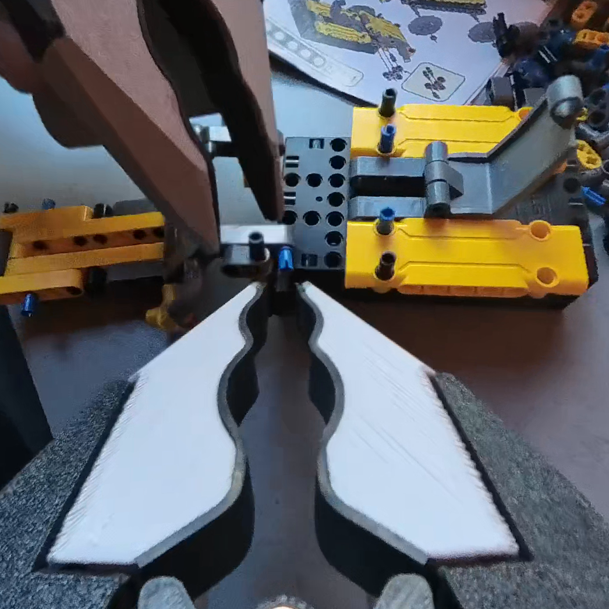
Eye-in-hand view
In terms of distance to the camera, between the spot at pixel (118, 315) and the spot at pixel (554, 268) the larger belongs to the spot at pixel (118, 315).
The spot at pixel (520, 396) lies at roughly 16.2 cm from the camera.
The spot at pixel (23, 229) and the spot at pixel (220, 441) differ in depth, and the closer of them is the spot at pixel (220, 441).
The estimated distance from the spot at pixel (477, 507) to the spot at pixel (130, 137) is 11.6 cm.
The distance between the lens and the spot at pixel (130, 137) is 12.4 cm.
